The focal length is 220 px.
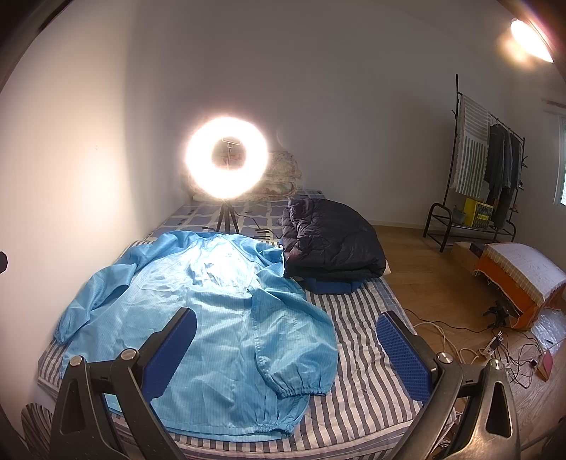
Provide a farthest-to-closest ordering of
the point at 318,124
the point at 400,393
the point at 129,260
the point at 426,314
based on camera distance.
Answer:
the point at 318,124
the point at 426,314
the point at 129,260
the point at 400,393

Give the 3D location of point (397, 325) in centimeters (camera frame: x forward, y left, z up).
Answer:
(9.0, -5.7, -4.1)

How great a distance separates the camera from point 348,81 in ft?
4.36

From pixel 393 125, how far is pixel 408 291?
54.86 inches

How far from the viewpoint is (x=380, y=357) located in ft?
1.19

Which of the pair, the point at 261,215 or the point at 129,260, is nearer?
the point at 129,260

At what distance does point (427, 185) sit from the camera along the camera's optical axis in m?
1.78

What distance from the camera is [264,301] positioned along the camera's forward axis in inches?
19.11

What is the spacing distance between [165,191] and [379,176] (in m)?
1.71

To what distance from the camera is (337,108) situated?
1.45m

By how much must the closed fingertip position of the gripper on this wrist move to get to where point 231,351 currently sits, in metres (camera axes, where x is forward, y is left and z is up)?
(0.240, 0.099, -0.173)

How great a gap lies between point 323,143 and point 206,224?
116.3 centimetres

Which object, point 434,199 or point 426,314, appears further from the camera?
point 434,199

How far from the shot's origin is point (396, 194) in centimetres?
184.1

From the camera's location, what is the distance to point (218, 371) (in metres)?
0.32

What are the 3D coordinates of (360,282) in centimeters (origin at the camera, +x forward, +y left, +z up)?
(55.2, -21.1, -11.1)

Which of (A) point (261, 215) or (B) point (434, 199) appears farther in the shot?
(B) point (434, 199)

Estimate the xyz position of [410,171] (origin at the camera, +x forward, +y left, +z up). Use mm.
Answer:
(1719, -1224, 666)

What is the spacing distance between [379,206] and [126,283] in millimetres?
2028

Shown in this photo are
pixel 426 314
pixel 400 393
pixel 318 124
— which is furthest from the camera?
pixel 318 124

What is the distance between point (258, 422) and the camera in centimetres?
24.8

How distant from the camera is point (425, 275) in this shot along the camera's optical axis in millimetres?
1255

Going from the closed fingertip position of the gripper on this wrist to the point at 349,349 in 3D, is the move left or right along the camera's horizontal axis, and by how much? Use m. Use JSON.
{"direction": "right", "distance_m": 0.135}

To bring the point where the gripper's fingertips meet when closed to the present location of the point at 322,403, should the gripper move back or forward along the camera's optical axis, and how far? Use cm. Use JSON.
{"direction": "forward", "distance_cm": 15.3}

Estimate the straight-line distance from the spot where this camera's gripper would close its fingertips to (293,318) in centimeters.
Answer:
34.6

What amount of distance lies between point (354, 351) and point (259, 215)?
2.867 feet

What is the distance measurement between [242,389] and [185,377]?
10.6 cm
